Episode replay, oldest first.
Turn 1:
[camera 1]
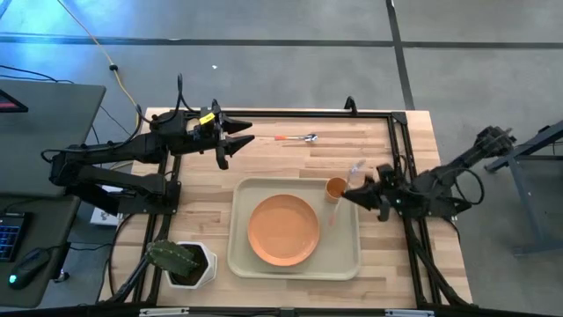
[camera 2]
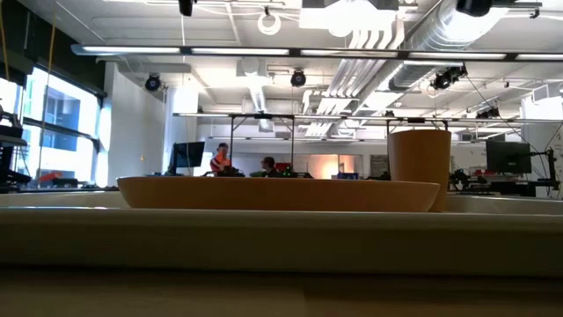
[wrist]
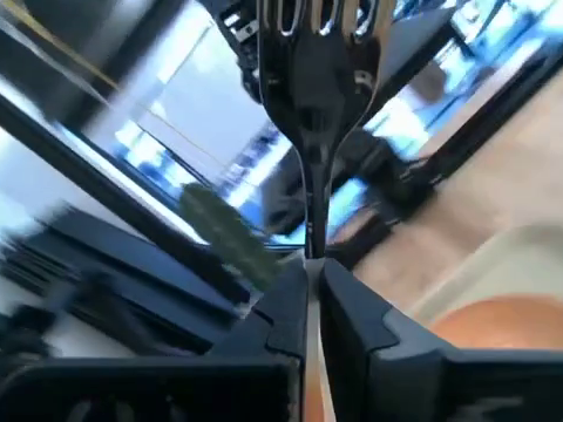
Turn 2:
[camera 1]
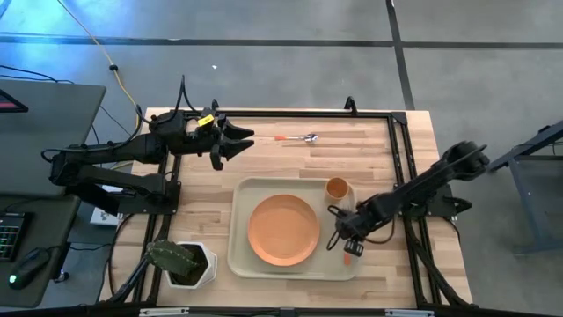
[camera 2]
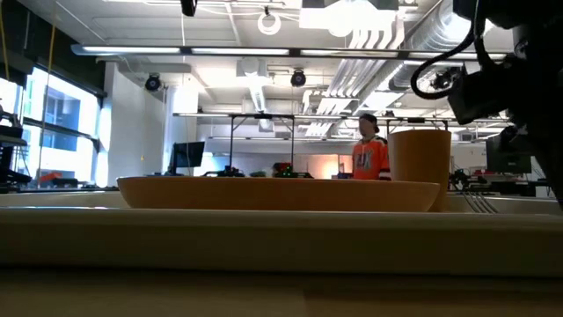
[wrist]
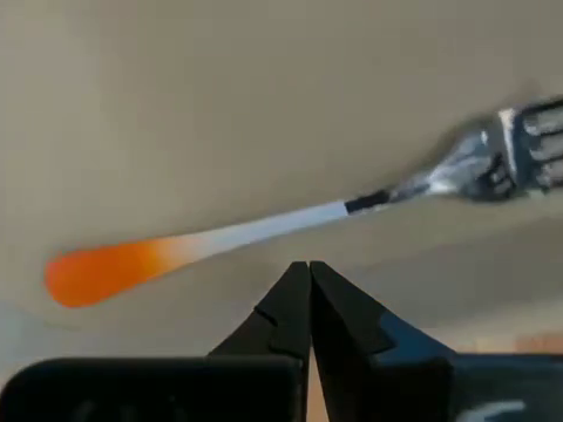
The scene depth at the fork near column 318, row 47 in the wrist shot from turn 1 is 8.8 cm.
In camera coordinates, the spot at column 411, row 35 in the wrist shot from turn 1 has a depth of 105.3 cm.
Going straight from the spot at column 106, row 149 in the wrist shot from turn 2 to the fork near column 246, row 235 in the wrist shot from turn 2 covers 5.6 cm.
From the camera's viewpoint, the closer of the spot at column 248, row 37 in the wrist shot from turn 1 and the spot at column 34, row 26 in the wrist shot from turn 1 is the spot at column 248, row 37 in the wrist shot from turn 1.
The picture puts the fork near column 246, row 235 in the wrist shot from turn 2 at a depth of 12.9 cm.
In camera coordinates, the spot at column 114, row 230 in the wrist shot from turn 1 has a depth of 312.3 cm.
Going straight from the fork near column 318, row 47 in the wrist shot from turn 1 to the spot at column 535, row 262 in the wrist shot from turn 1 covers 47.0 cm.
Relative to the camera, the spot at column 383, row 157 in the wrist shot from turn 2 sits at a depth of 11.5 cm.
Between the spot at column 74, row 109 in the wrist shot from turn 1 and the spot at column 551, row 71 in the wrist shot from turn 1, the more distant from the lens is the spot at column 74, row 109 in the wrist shot from turn 1.
